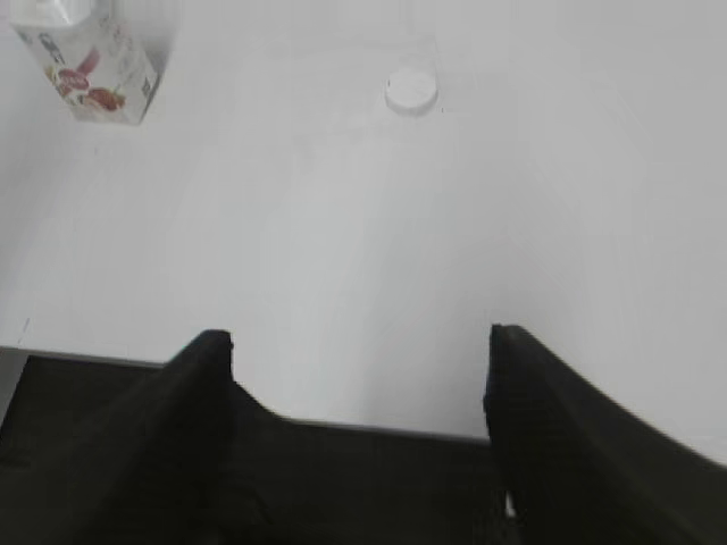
Query: Give the two-axis move, ignoring depth, that centers the gripper on the cap @ <409, 90>. Roughly is fine.
Result: 0.04 m to the right; 0.01 m up
Query: teleop check: sideways distance from claw to the bottle @ <92, 63>? Roughly is fine.
Result: 0.18 m to the left
Query: How far forward along the gripper's pointing direction does the bottle @ <92, 63> sit relative to the gripper's fingertips? Roughly is fine.
Result: 0.30 m
Query: how much further does the gripper need to advance to be level with the cap @ <409, 90>
Roughly is fine.
Result: 0.34 m
